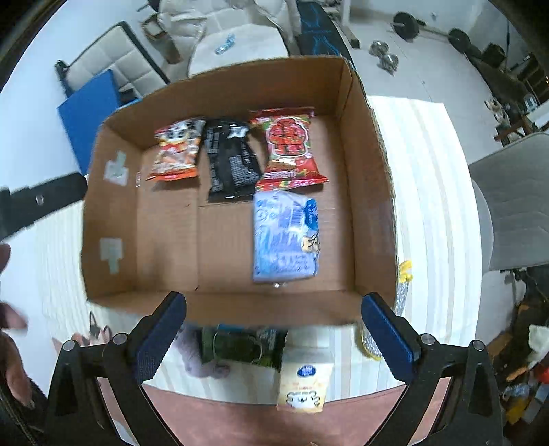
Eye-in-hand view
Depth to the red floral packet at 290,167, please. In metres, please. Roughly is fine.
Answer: 0.24 m from the camera.
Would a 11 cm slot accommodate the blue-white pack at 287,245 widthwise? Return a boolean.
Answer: True
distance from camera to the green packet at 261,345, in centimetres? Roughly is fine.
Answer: Somewhere near 23 cm.
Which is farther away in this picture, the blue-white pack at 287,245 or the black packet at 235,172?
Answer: Looks like the black packet.
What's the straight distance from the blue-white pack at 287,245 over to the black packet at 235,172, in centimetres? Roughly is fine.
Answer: I'd say 11 cm.
